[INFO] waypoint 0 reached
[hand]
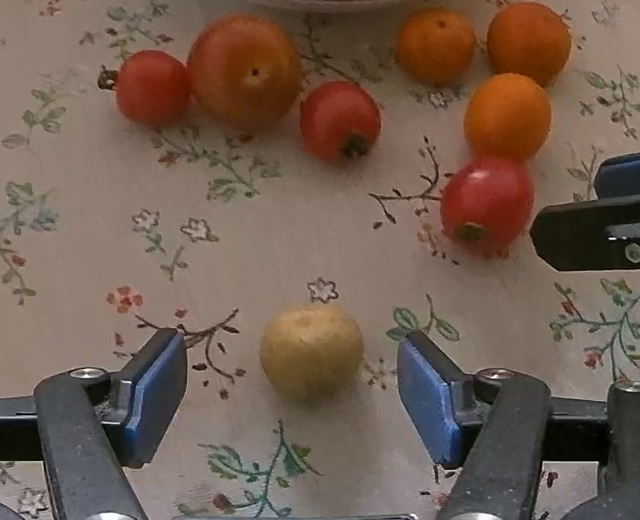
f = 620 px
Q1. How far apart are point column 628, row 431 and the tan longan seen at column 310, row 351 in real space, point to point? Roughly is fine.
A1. 0.10 meters

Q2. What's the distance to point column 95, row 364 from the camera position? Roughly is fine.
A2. 0.18 meters

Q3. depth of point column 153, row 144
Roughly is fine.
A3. 0.23 meters

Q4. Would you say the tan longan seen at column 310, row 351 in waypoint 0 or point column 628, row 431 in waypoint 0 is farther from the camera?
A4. the tan longan seen at column 310, row 351 in waypoint 0

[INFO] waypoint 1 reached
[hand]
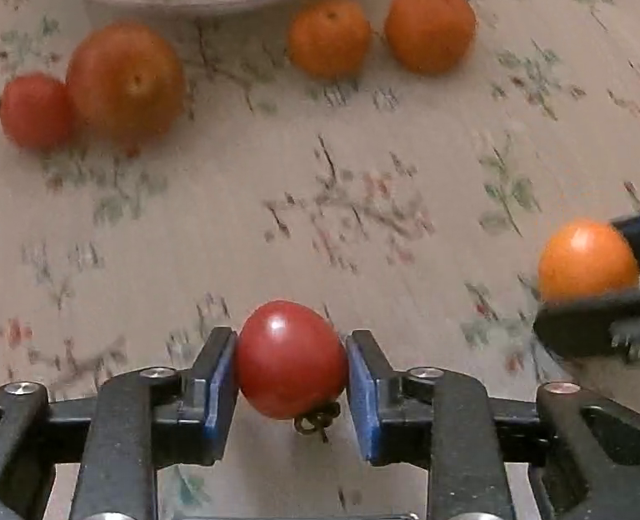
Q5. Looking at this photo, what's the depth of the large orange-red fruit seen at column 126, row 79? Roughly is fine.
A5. 0.19 meters

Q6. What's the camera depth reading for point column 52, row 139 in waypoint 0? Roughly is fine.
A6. 0.23 meters

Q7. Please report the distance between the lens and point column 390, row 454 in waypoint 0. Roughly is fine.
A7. 0.18 meters

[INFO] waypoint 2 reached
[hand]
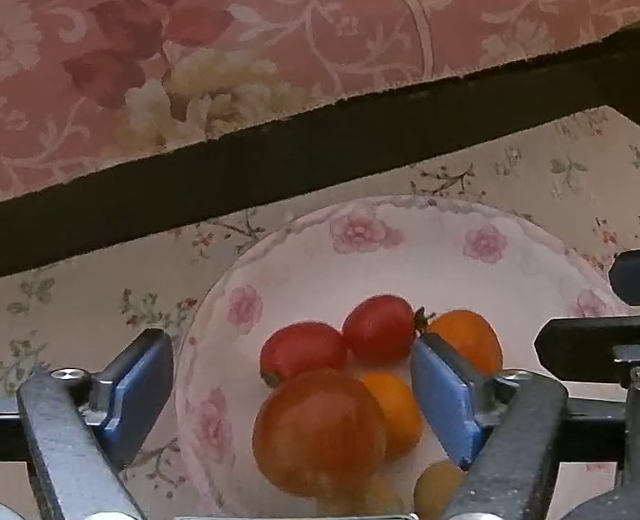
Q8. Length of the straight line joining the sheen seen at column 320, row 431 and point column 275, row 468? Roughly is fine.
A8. 0.02 meters

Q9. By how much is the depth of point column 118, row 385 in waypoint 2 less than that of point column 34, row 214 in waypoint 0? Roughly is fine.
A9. 0.10 meters

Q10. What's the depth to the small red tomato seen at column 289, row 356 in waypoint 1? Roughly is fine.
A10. 0.15 meters

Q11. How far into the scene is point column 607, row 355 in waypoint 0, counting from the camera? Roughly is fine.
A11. 0.19 meters

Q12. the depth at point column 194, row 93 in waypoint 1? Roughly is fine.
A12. 0.23 meters

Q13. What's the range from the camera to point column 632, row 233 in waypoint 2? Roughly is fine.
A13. 0.31 meters

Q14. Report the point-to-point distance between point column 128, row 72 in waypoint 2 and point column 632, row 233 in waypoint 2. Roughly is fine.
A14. 0.27 meters

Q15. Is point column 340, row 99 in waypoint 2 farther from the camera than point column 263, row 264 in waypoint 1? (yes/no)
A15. yes

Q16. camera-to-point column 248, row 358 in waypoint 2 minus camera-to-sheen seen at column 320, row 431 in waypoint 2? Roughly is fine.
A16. 0.07 meters

